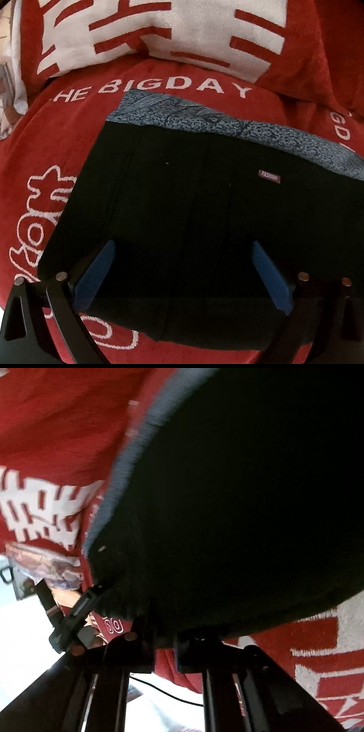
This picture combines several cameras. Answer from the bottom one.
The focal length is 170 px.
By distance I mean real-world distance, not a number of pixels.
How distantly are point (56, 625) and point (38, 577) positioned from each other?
0.52 m

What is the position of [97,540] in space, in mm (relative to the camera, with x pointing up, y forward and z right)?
(19, 296, -157)

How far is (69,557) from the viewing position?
573mm

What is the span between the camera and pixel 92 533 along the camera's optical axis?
293 millimetres

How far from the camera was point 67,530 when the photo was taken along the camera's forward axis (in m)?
0.45

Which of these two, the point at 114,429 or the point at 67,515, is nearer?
the point at 114,429

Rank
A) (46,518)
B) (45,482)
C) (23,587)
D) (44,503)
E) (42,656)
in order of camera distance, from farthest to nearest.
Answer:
1. (23,587)
2. (42,656)
3. (46,518)
4. (44,503)
5. (45,482)

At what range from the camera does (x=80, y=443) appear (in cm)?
21.8

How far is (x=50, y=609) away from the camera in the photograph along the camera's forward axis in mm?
217

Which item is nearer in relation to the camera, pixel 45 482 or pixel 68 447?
pixel 68 447

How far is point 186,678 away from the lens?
0.794 feet

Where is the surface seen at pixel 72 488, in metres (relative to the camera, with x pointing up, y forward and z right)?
(0.133, 0.292, -0.224)

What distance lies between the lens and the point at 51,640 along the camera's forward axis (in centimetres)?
18.8

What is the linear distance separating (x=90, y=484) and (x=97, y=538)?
0.433 ft

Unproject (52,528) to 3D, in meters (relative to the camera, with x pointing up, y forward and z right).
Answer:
(0.071, 0.410, -0.386)

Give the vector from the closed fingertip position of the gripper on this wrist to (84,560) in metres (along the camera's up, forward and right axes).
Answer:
(0.009, 0.403, -0.325)

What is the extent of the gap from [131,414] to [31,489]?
0.26 meters

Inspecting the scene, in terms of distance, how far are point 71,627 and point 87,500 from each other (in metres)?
0.31

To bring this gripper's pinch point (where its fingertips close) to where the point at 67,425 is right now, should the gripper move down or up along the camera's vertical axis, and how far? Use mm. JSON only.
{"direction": "up", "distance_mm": 242}

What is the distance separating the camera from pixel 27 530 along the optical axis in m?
0.41

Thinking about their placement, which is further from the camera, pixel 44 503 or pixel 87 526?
pixel 87 526

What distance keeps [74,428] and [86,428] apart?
0.02 meters

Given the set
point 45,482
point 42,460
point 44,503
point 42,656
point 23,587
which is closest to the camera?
point 42,460

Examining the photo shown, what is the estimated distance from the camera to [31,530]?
0.41m

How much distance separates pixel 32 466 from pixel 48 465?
38 millimetres

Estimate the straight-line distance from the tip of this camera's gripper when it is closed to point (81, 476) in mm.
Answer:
303
